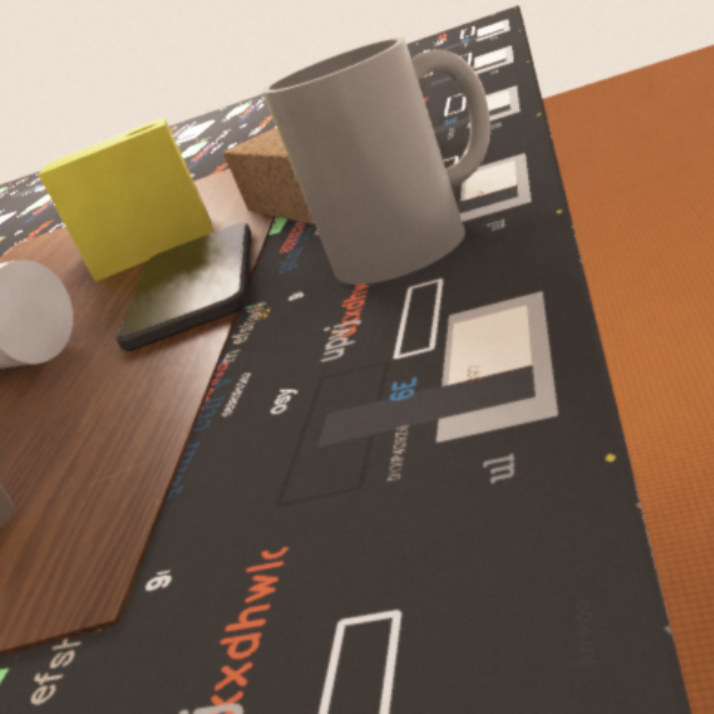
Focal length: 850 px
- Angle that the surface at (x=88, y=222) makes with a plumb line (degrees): 0°
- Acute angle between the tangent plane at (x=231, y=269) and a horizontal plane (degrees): 0°
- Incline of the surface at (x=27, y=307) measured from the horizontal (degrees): 90°
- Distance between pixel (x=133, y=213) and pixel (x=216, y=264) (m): 0.12 m
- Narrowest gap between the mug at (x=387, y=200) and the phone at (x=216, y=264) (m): 0.05 m
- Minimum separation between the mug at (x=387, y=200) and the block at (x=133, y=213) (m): 0.16 m
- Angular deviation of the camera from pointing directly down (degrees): 66°
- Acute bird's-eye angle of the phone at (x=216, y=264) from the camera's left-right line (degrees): 84°
